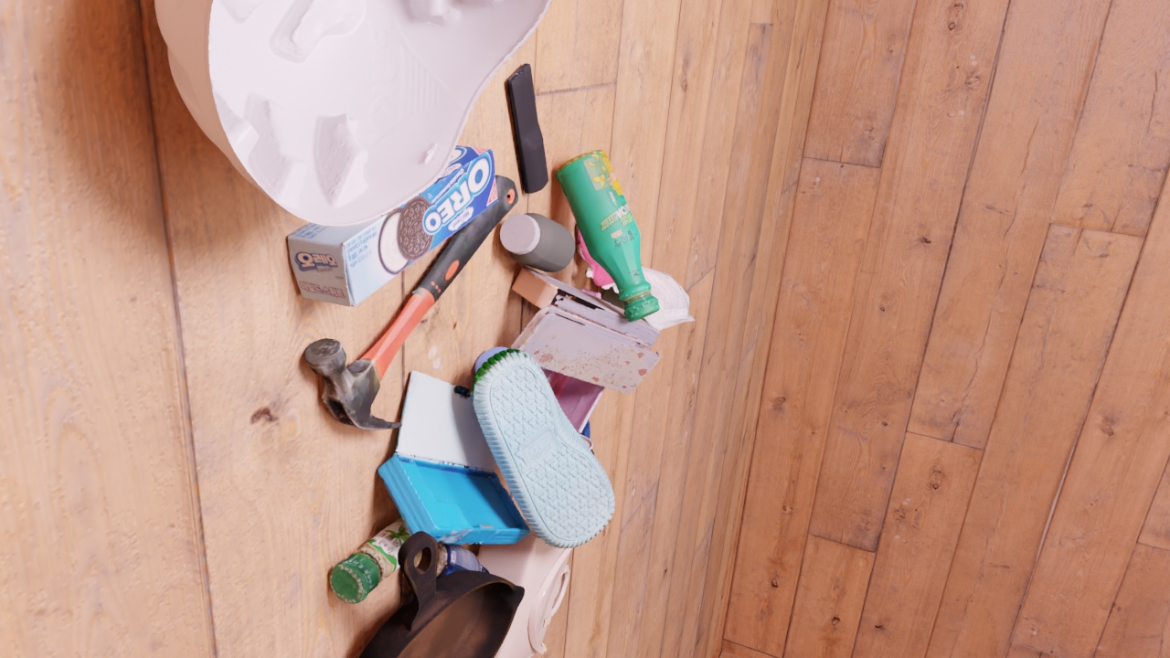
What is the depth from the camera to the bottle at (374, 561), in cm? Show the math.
Edge pixels: (333, 592), (410, 532)
Physical size across the line of sight ≈ 9.5 cm
Apparent size = √((410 - 333)² + (592 - 532)²) = 98 px
Focal length ≈ 840 px
Distance = focal length × physical size / apparent size = 840 × 9.5 / 98 = 81.4 cm
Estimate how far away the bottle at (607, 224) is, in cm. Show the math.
Edge pixels: (579, 156), (645, 317)
Physical size across the line of sight ≈ 21.3 cm
Apparent size = √((645 - 579)² + (317 - 156)²) = 174 px
Distance = focal length × physical size / apparent size = 840 × 21.3 / 174 = 102.8 cm
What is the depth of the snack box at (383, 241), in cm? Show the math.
Edge pixels: (296, 283), (494, 180)
Physical size across the line of sight ≈ 19.0 cm
Apparent size = √((494 - 296)² + (283 - 180)²) = 223 px
Distance = focal length × physical size / apparent size = 840 × 19.0 / 223 = 71.6 cm
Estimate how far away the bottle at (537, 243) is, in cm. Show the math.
Edge pixels: (500, 242), (574, 242)
Physical size across the line of sight ≈ 8.5 cm
Apparent size = 574 - 500 = 74 px
Distance = focal length × physical size / apparent size = 840 × 8.5 / 74 = 96.5 cm
